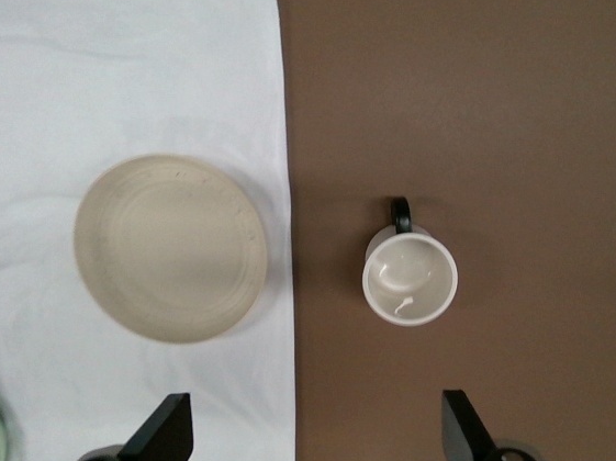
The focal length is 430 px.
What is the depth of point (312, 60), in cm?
46.1
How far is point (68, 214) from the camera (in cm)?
50.7
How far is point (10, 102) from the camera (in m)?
0.48
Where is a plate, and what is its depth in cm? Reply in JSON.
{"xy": [170, 245], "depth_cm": 50.6}
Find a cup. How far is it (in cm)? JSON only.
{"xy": [410, 276], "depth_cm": 50.2}
